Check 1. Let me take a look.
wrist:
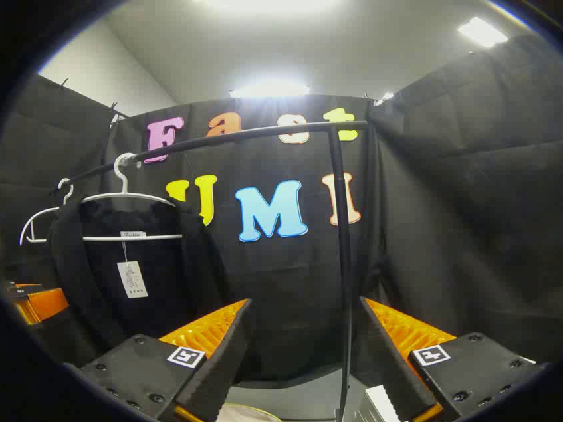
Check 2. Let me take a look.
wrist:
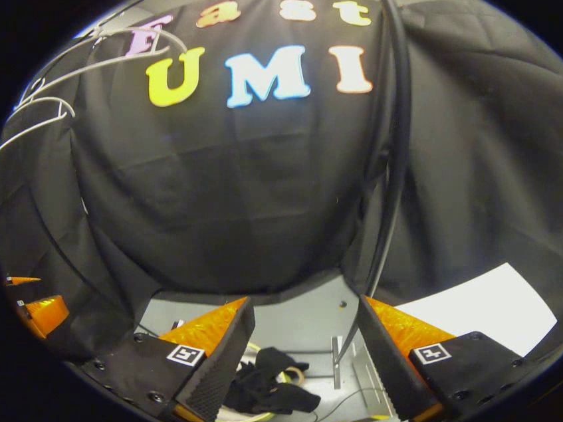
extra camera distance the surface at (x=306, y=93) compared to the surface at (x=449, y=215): 13.6 centimeters
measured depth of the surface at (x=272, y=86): 73.7 centimeters
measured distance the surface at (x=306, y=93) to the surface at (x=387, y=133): 39.3 centimeters
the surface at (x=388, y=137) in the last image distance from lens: 78.0 centimeters
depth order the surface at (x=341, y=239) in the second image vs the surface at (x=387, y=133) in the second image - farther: the surface at (x=341, y=239) in the second image
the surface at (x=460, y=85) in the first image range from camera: 49.8 centimeters
